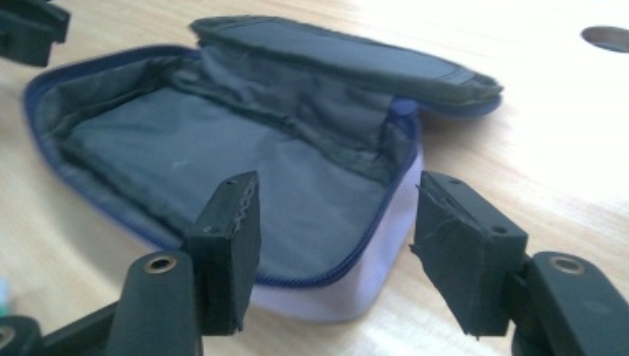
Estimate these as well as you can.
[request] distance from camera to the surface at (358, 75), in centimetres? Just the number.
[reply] 19.9
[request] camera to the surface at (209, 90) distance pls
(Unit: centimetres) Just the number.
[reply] 25.5
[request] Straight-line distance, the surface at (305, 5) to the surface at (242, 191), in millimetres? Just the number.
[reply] 343
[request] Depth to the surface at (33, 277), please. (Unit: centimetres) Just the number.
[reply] 16.9
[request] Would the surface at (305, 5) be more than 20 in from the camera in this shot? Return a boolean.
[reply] False
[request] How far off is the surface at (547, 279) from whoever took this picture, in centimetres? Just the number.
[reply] 6.2
